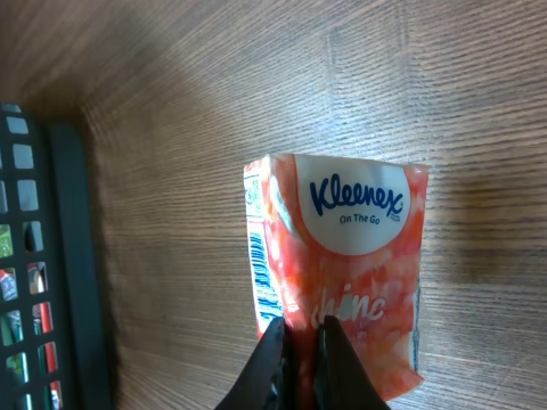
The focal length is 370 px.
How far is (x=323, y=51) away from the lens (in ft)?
0.58

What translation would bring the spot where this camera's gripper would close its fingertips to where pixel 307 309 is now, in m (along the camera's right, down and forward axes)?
(0.000, -0.009, -0.005)

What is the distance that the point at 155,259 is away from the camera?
301 mm

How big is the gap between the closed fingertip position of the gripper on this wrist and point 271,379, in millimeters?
31

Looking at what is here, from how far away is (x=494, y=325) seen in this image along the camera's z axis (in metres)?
0.13

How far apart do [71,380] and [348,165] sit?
37.1 centimetres

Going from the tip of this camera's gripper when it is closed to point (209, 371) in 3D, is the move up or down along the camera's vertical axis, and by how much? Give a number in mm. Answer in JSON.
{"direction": "down", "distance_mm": 83}

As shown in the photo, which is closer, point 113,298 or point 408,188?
point 408,188

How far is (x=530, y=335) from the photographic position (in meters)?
0.12

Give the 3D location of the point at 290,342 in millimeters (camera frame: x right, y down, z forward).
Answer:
(4, 32, 86)

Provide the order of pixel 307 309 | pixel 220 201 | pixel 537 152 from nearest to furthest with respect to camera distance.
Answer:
pixel 307 309 < pixel 537 152 < pixel 220 201

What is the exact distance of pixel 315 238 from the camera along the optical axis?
3.56 inches

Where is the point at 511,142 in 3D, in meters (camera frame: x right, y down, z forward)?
(0.085, -0.022, 0.124)

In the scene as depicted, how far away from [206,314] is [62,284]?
173mm

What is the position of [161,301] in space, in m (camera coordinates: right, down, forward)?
(-0.088, 0.076, 0.301)

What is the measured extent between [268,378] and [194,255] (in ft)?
0.68

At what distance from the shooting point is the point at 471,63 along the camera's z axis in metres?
0.13

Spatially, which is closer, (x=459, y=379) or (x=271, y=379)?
(x=271, y=379)

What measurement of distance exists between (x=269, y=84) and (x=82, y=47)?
0.26 metres

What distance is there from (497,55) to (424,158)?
0.04 metres

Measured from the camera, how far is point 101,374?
0.38 meters

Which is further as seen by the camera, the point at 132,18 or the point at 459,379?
the point at 132,18

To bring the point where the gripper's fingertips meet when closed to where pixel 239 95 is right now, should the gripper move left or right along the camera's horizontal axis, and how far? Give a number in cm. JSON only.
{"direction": "left", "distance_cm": 2.7}

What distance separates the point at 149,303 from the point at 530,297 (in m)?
0.28

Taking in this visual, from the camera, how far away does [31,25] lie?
0.46m

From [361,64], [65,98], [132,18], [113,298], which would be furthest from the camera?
[65,98]

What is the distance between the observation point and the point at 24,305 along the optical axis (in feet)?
1.08
